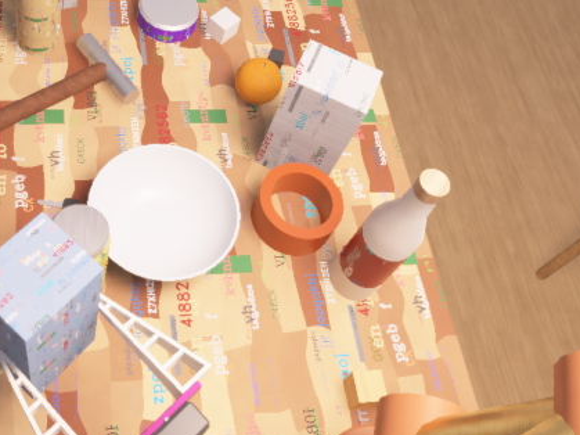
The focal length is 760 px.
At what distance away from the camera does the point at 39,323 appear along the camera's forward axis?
518 millimetres

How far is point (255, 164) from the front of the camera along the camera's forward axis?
0.980m

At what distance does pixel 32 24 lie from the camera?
908mm

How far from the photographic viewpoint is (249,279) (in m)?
0.903

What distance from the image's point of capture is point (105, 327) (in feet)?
2.713

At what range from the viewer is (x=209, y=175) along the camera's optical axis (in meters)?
0.906

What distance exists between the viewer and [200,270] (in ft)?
2.768

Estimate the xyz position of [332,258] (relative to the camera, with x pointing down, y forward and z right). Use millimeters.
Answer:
(49, 947, 51)

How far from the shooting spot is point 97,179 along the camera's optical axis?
33.35 inches

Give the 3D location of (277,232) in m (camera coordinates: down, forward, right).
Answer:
(0.017, 0.895, -0.015)

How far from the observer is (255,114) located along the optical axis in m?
1.017
